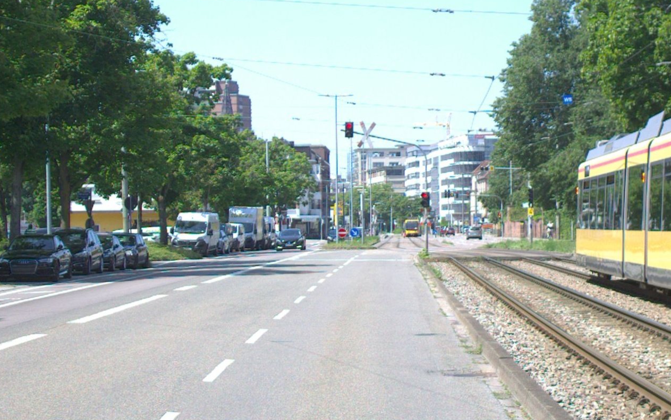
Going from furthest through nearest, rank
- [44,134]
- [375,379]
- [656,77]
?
[656,77] > [44,134] > [375,379]

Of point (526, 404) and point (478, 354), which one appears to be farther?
point (478, 354)

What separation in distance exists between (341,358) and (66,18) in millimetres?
36450

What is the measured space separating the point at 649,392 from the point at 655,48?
202ft

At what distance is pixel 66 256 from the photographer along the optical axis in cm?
5605

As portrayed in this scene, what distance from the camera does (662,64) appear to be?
74.6 metres

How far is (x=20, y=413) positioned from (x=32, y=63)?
42.7m

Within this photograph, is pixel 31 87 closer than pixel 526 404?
No

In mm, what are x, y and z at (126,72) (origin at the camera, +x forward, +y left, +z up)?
(67885, 7788, 5091)

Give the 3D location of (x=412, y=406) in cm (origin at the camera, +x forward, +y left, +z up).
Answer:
(1563, -66, -168)

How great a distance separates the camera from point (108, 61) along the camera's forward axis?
66.9m

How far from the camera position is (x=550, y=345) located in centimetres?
2336

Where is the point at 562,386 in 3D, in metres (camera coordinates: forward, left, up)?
(16.87, -2.11, -1.62)

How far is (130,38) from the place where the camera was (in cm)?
6578

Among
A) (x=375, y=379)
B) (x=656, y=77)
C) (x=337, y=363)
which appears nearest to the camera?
(x=375, y=379)

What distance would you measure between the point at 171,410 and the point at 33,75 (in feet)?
139

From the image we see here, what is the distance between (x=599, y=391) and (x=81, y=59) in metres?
41.9

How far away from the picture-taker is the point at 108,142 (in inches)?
2945

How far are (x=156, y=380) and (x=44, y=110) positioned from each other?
4127cm

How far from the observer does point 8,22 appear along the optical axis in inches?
2312

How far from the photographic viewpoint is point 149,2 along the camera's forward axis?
221 ft

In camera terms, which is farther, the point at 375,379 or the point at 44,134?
the point at 44,134

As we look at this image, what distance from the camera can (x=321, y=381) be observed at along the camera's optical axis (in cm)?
1808
